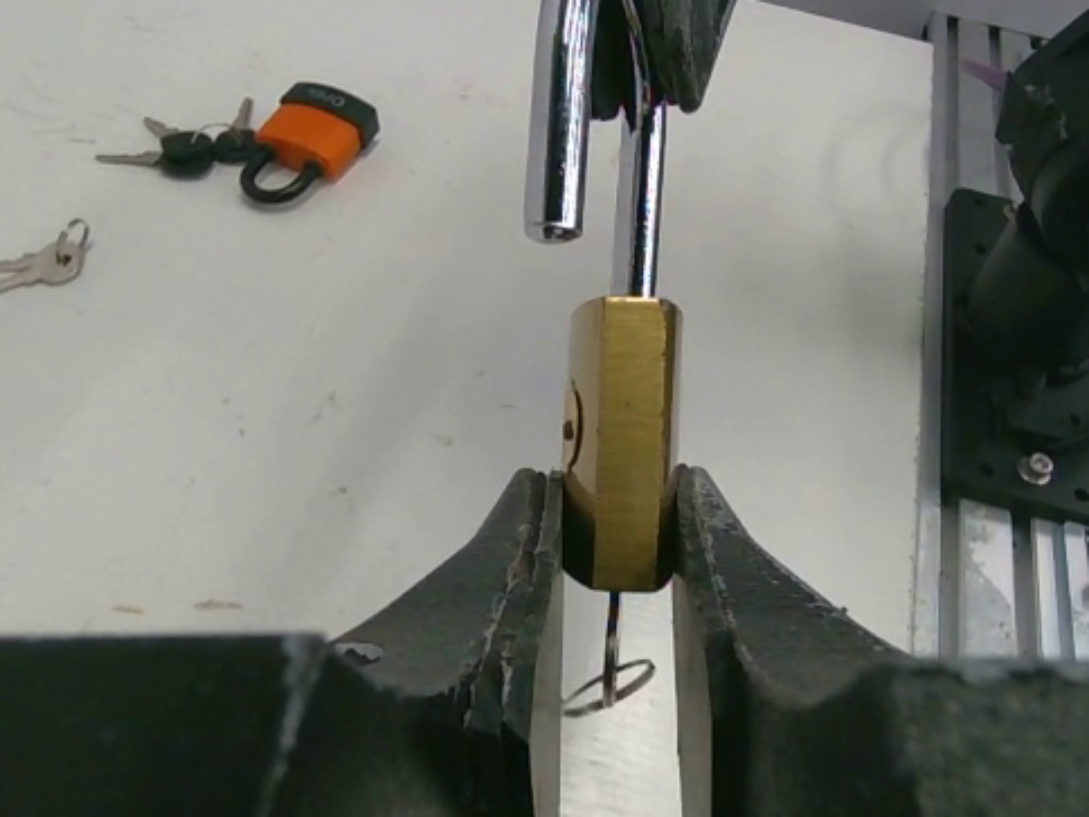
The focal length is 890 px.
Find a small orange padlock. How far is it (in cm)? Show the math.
Pixel: (320, 127)
Edge pixels: (271, 116), (337, 177)
Apparent size = sqrt((337 - 271)^2 + (177 - 116)^2) = 90 px
Physical size: about 4.4 cm
Distance from the camera = focal length * physical size / apparent size = 890 * 4.4 / 90 = 43.5 cm
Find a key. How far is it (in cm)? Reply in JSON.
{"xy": [55, 264], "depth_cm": 37.0}
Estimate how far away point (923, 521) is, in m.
0.349
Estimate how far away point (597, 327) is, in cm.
11.9
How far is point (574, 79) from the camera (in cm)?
9.6
